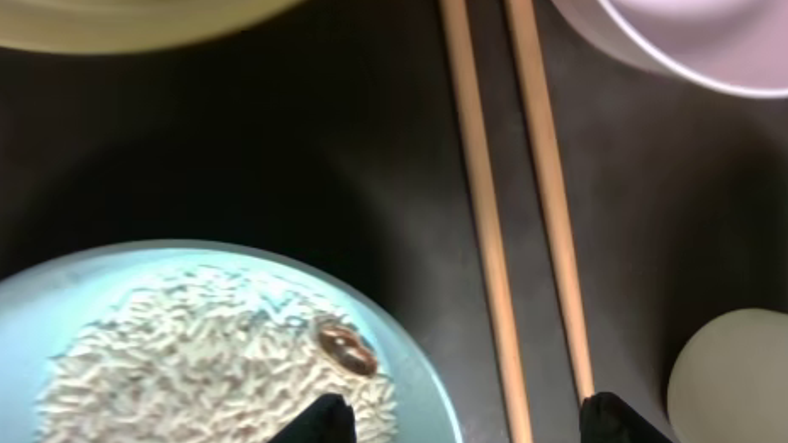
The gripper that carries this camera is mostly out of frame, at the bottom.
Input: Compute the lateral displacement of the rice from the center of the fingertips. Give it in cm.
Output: left 7.5 cm
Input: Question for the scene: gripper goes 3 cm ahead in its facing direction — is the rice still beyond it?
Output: yes
